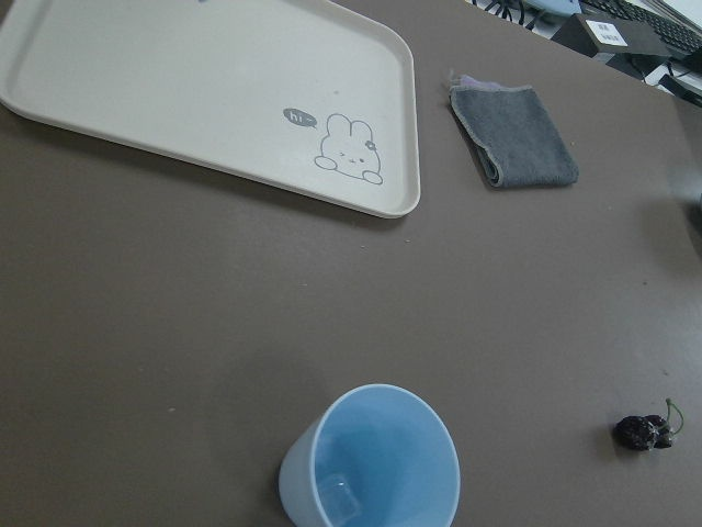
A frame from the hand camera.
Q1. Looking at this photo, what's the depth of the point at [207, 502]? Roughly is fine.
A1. It's about 268 mm away.

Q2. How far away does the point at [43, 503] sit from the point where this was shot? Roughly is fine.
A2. I'd estimate 239 mm.

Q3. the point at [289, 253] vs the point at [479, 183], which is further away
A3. The point at [479, 183], it's more distant.

